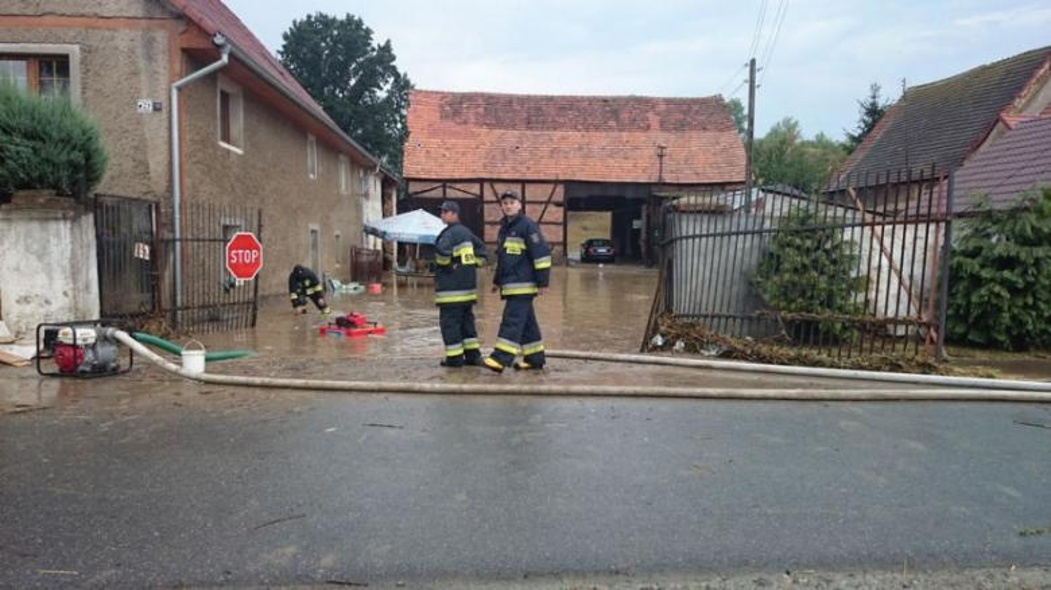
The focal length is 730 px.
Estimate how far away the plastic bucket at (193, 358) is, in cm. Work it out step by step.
Edges: (193, 338), (193, 374)
True span ≈ 33.0 cm
Span in the image = 374 - 338 = 36 px
Distance from the camera = focal length * true span / span in the image = 730 * 33.0 / 36 = 669.2 cm
